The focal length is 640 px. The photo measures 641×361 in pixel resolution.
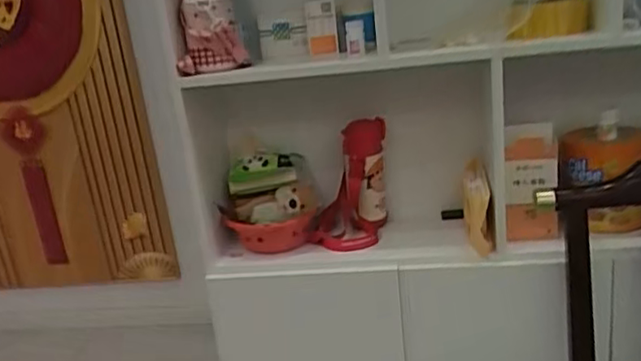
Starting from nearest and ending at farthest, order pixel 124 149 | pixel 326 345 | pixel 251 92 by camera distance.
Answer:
pixel 251 92, pixel 326 345, pixel 124 149

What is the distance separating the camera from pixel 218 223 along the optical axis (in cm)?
126.0

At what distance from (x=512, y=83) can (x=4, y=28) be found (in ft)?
6.264

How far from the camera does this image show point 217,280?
1237 millimetres

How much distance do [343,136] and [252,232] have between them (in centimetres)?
26.4

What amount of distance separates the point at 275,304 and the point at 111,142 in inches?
54.14

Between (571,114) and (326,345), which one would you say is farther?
(326,345)

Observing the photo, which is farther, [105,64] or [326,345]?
[105,64]

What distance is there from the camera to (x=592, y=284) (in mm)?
1105

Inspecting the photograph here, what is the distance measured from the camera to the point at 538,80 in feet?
3.450

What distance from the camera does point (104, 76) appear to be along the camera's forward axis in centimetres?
219.1

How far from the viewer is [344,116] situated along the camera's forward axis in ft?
4.019

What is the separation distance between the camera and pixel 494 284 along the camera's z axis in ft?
3.857

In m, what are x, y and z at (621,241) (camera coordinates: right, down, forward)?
(0.523, 0.107, 1.105)

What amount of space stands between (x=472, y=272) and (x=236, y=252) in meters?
0.466

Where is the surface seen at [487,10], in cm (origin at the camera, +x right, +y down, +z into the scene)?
(27.3, -27.7, 104.0)

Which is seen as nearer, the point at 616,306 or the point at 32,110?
the point at 616,306

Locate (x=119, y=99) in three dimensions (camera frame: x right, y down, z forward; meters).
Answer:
(-0.700, -0.282, 2.221)

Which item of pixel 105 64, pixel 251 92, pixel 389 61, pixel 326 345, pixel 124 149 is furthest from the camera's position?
pixel 124 149

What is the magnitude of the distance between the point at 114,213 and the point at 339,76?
1787mm

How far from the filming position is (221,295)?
128.1 centimetres

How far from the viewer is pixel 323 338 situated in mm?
1318

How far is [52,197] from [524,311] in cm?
210.9
